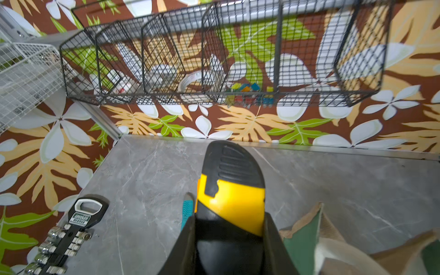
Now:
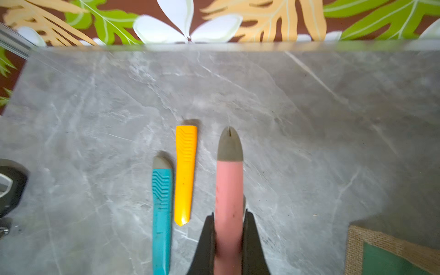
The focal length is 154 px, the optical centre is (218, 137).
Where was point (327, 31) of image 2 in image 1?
[272, 139]
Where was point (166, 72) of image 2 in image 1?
[194, 152]
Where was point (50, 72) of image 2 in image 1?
[131, 148]
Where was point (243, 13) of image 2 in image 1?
[233, 130]
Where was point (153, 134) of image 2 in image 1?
[184, 183]
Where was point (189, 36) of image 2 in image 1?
[207, 136]
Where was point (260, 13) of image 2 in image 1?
[240, 131]
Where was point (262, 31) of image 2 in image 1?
[242, 137]
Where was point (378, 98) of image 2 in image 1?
[292, 171]
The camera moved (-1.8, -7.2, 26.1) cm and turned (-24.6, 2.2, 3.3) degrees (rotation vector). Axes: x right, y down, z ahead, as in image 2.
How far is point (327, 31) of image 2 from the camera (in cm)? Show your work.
Match in image 1: (272, 139)
Lens distortion: small, but non-square pixels can throw off triangulation
Depth ~ 26.2 cm
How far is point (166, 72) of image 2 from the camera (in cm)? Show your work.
Match in image 1: (194, 152)
Lens distortion: small
With the camera's turn undone = (194, 152) rotated by (24.6, -2.2, -3.3) degrees = (185, 85)
Shift in x = 185 - 166 = 19 px
Pixels from centre = 185 - 218 = -33 px
Depth = (focal length * move right - pixels from centre * move ahead) / shift = (154 * (-1.8) - (-33) * 26.1) / 19 = (-277.2 - (-861.3)) / 19 = 584.1 / 19 = 30.7 cm
